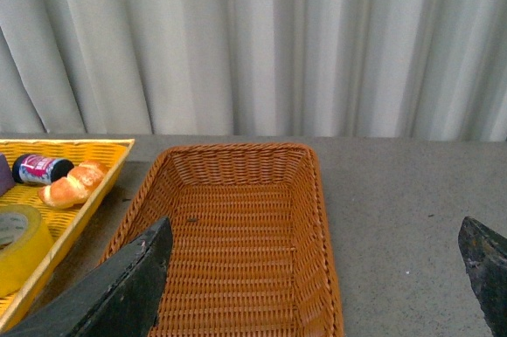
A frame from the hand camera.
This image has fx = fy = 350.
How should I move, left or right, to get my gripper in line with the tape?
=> left
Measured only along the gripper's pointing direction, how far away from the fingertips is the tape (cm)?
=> about 20.4 centimetres
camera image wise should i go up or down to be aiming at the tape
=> down
